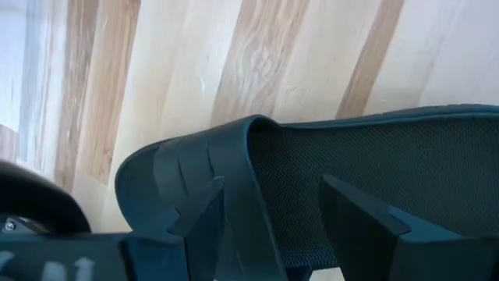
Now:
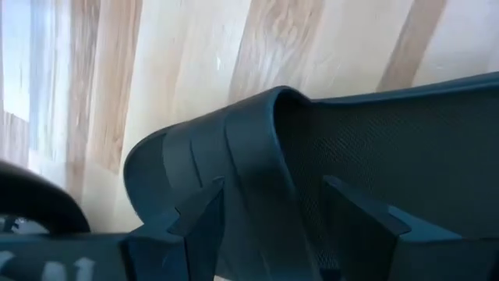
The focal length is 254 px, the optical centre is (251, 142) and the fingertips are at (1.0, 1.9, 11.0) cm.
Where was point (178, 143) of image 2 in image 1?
[168, 159]
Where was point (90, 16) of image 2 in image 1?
[85, 37]
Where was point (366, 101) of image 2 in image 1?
[326, 127]
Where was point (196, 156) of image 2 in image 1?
[183, 169]
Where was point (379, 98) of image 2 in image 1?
[338, 125]
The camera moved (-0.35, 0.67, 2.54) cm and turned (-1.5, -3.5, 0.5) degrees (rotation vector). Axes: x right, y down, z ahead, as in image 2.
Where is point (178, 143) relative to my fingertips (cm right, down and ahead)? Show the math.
In image 1: (168, 159)
Lens distortion: small
Corrected for the turn = (168, 159) rotated by (1.5, 3.5, -0.5) degrees = (185, 153)
Disparity in y = 153 - 143 = 10 px
Pixels from centre = 153 - 142 = 11 px
Depth = (focal length * move down - pixels from centre * move ahead) / disparity = (254 * 0.67 - 11 * 2.54) / 10 = (170.18 - 27.94) / 10 = 142.24 / 10 = 14.2 cm
Right of the camera = (x - centre x) * depth / focal length = (178 - 251) * 14.2 / 254 = -4.1 cm
Down from the camera = (y - centre y) * depth / focal length = (143 - 142) * 14.2 / 254 = 0.1 cm
From the fingertips = (right, down, depth) - fingertips = (-4.1, 0.1, 14.2) - (1.0, 1.9, 11.0) = (-5.1, -1.8, 3.2) cm
If I closed now, would that point be between the fingertips? no
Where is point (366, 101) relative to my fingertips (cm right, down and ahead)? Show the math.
In image 1: (326, 127)
Lens distortion: small
Corrected for the turn = (326, 127) rotated by (1.5, 3.5, -0.5) degrees = (343, 119)
Disparity in x = 343 - 366 = -23 px
Pixels from centre = 343 - 251 = 92 px
Depth = (focal length * move right - pixels from centre * move ahead) / disparity = (254 * (-0.35) - 92 * 2.54) / (-23) = (-88.9 - 233.68) / (-23) = -322.58 / (-23) = 14.0 cm
Right of the camera = (x - centre x) * depth / focal length = (366 - 251) * 14.0 / 254 = 6.3 cm
Down from the camera = (y - centre y) * depth / focal length = (101 - 142) * 14.0 / 254 = -2.3 cm
From the fingertips = (right, down, depth) - fingertips = (6.3, -2.3, 14.0) - (1.0, 1.9, 11.0) = (5.3, -4.2, 3.0) cm
If I closed now, would that point be between the fingertips? no
